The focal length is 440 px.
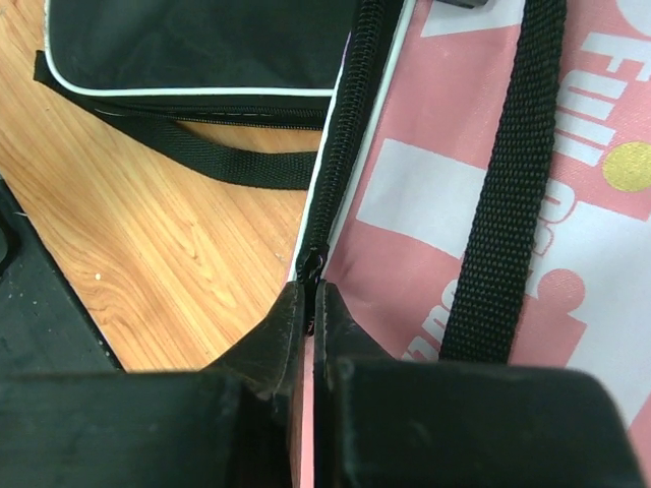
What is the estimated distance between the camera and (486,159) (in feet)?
0.491

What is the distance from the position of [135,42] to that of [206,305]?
144mm

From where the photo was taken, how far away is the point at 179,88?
21.5cm

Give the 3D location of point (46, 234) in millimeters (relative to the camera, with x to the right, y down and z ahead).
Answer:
(-178, -6, 270)

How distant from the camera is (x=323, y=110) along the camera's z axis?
0.200 meters

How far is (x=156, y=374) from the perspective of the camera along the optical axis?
1.32 inches

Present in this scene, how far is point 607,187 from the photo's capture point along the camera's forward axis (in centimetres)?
13.8

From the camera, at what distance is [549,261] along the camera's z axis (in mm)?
142

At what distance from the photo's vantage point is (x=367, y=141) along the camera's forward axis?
157 mm

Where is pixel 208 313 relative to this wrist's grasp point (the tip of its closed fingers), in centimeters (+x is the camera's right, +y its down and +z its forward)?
(-5.1, 2.0, 8.2)

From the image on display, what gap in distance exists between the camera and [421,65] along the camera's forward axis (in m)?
0.154

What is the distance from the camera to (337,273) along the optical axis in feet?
0.533

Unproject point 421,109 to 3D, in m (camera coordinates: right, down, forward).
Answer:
(0.034, -0.048, 0.155)

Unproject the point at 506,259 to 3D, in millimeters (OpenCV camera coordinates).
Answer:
(59, 5, 144)

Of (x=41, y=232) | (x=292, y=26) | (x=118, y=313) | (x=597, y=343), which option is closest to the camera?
(x=597, y=343)

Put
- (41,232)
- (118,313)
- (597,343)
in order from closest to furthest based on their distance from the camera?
(597,343) → (118,313) → (41,232)

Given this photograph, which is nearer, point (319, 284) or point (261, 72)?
point (319, 284)

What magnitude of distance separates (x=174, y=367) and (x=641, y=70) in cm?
24.1

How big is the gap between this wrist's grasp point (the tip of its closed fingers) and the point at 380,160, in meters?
0.057

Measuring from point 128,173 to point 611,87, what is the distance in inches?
9.15

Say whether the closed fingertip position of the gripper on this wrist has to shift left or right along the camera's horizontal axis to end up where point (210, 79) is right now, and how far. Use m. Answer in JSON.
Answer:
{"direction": "left", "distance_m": 0.045}

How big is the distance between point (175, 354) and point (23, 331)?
0.378 ft

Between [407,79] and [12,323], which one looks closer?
[407,79]

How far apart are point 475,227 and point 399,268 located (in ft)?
0.098

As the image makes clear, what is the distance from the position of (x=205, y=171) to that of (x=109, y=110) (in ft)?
0.237

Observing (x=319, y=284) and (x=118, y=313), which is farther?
(x=118, y=313)

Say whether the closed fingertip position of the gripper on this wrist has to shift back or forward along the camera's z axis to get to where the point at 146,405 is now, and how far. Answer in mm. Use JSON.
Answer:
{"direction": "back", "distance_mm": 117}
